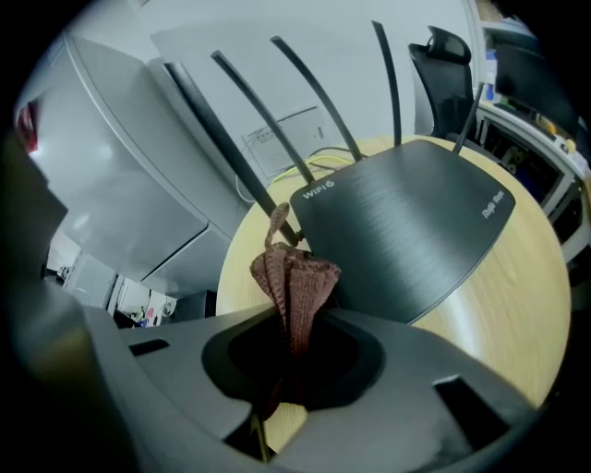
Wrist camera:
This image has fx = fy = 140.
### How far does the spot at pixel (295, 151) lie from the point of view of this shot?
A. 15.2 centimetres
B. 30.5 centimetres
A.

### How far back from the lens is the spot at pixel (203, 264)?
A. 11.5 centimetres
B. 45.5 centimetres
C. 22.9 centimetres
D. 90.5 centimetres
B.

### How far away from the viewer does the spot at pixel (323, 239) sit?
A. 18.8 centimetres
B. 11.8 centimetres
B.

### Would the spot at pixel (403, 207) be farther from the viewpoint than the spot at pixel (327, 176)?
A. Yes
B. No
B.

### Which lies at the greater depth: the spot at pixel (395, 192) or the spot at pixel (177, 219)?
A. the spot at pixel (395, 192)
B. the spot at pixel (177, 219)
B.

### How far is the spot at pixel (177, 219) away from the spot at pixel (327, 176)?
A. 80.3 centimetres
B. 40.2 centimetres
B.

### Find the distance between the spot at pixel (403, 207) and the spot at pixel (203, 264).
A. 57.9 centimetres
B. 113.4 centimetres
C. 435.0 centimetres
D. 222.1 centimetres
A.

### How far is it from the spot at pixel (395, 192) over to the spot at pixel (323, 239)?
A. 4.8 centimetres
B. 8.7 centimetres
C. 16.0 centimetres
B.

